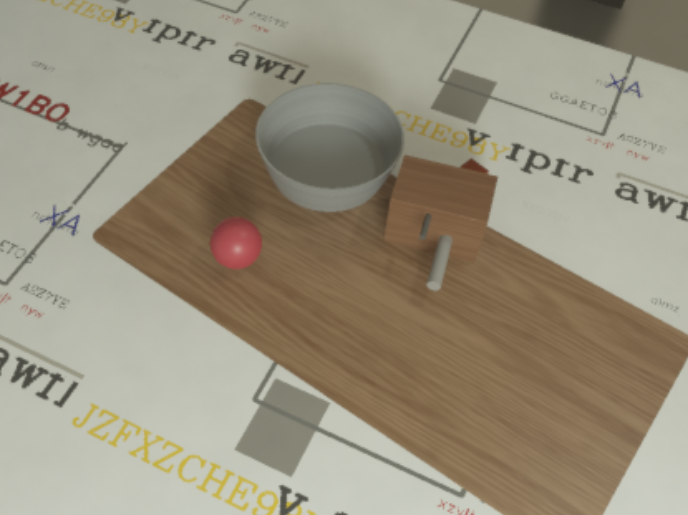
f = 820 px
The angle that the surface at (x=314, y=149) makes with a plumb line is 90°.
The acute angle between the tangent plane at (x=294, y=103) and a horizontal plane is 74°.
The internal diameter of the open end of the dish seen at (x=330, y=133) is 12.6 centimetres.
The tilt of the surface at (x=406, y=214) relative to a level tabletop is 90°.
